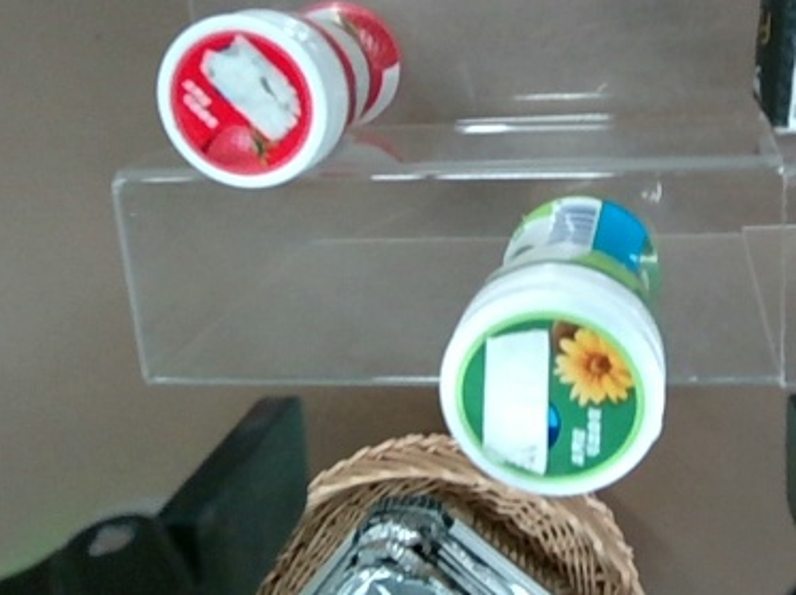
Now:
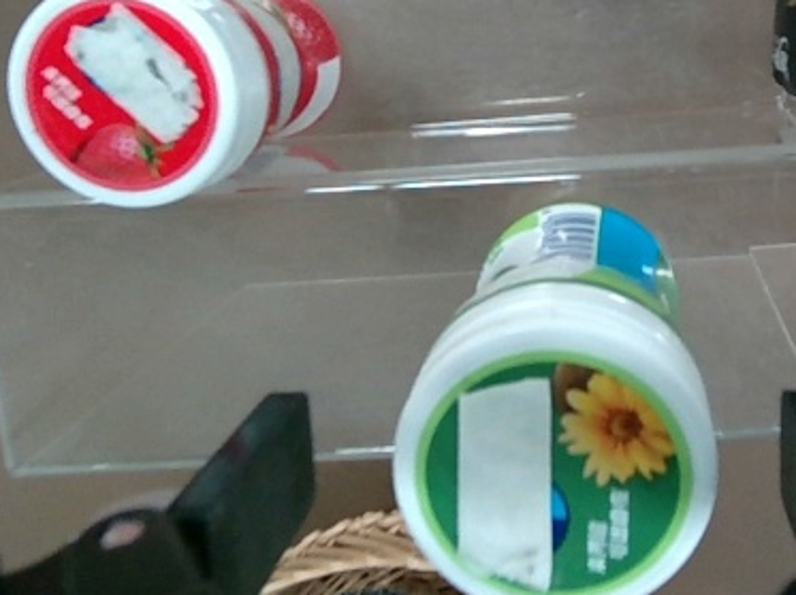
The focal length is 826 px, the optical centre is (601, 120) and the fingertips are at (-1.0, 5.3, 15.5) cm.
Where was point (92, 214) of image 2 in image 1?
[215, 190]
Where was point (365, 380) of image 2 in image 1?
[418, 323]
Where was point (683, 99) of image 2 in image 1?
[682, 107]
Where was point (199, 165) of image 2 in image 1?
[296, 158]
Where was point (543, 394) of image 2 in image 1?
[543, 341]
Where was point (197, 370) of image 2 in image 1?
[289, 310]
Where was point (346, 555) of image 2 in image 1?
[392, 466]
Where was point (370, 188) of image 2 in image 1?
[422, 177]
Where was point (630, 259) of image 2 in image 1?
[620, 246]
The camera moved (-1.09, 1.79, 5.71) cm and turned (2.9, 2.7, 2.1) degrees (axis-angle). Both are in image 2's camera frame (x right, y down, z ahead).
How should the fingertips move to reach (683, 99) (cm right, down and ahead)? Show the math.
Same point in image 1: (682, 107)
Lens distortion: small
With the camera's turn undone = (682, 107) rotated by (-2.9, -2.7, -2.1) degrees = (643, 147)
Shift in y = 147 - 99 = 48 px
Pixels from centre = 147 - 120 = 27 px
Depth = (focal length * move down - pixels from centre * move ahead) / shift = (826 * 1.79 - 27 * 5.71) / 48 = (1478.54 - 154.17) / 48 = 1324.37 / 48 = 27.6 cm
Right of the camera = (x - centre x) * depth / focal length = (683 - 601) * 27.6 / 826 = 2.7 cm
Down from the camera = (y - centre y) * depth / focal length = (99 - 120) * 27.6 / 826 = -0.7 cm
Offset = (right, down, depth) - fingertips = (2.7, -0.7, 27.6) - (-1.0, 5.3, 15.5) = (3.7, -6.0, 12.1) cm
If I closed now, would that point be between the fingertips? no
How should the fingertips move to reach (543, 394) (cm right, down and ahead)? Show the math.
Same point in image 1: (543, 341)
Lens distortion: small
With the camera's turn undone = (543, 341) rotated by (-2.9, -2.7, -2.1) degrees = (512, 390)
Shift in x = 512 - 543 = -31 px
Pixels from centre = 512 - 601 = -89 px
Depth = (focal length * move right - pixels from centre * move ahead) / shift = (826 * (-1.09) - (-89) * 5.71) / (-31) = (-900.34 - (-508.19)) / (-31) = -392.15 / (-31) = 12.6 cm
Right of the camera = (x - centre x) * depth / focal length = (543 - 601) * 12.6 / 826 = -0.9 cm
Down from the camera = (y - centre y) * depth / focal length = (394 - 120) * 12.6 / 826 = 4.2 cm
Offset = (right, down, depth) - fingertips = (-0.9, 4.2, 12.6) - (-1.0, 5.3, 15.5) = (0.1, -1.1, -2.9) cm
If I closed now, would that point be between the fingertips? maybe
